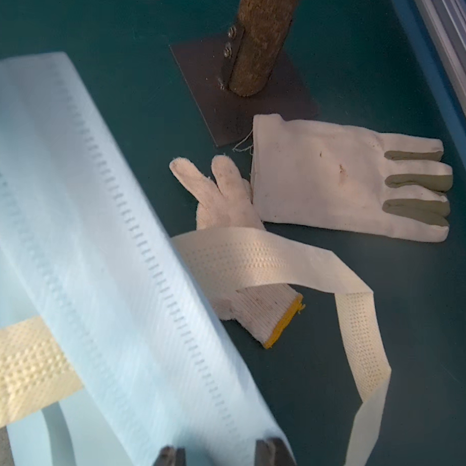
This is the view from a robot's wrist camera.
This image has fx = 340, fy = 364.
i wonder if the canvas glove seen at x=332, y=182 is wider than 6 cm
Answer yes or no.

Yes

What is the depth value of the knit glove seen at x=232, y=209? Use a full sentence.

The camera is 36.5 cm from the knit glove seen at x=232, y=209.

